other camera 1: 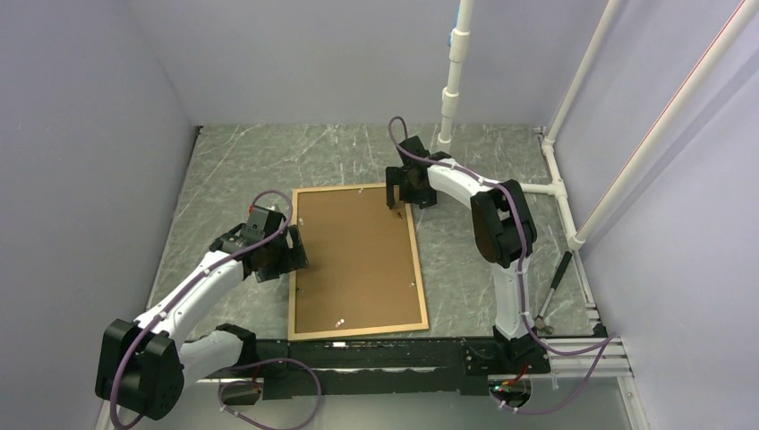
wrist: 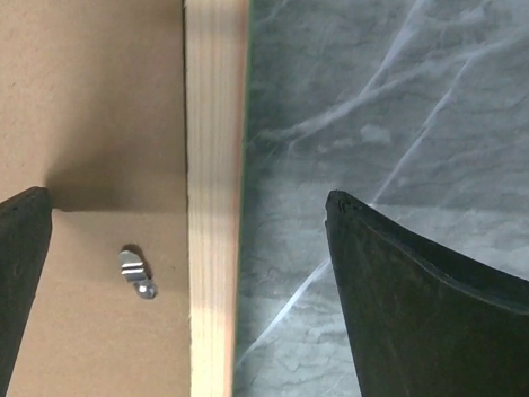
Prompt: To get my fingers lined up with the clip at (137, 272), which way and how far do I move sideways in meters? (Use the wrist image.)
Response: Approximately 0.017 meters left.

